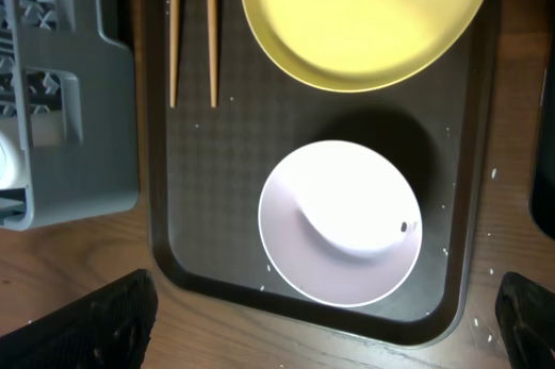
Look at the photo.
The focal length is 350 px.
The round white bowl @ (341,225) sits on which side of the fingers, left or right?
Right.
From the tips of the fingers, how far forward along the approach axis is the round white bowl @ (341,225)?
17.4cm.
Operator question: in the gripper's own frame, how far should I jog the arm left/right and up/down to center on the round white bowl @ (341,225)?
Right: 1.5cm, down: 8.7cm.
